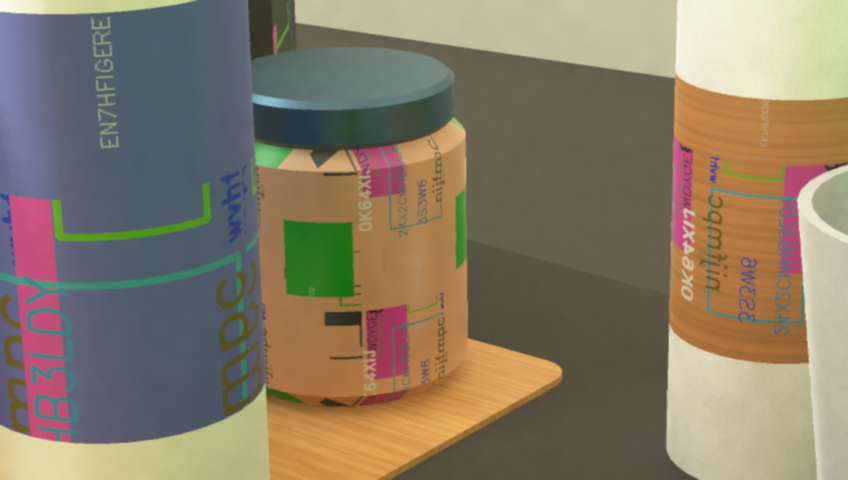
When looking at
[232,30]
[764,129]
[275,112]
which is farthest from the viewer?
[275,112]

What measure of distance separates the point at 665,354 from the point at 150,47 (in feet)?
0.824

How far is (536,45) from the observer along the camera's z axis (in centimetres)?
391.4

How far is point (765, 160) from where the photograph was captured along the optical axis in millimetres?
522

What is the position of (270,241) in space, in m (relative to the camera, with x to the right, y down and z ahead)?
(-0.046, 0.000, 0.593)

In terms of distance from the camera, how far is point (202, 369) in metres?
0.497

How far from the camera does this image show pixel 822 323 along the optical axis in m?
0.433

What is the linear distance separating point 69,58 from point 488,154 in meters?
2.842

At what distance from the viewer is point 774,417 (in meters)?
0.546

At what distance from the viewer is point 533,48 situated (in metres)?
3.920

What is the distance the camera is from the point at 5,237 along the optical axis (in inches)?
18.98

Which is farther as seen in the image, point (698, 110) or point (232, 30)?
point (698, 110)

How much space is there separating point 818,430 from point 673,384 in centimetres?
11.9

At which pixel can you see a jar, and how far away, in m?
(359, 224), 0.585 m

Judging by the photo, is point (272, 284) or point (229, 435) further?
point (272, 284)

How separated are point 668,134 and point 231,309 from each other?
9.624ft

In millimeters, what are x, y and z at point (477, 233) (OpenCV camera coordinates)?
(79, -10, 2911)

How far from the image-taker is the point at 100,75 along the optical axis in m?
0.462
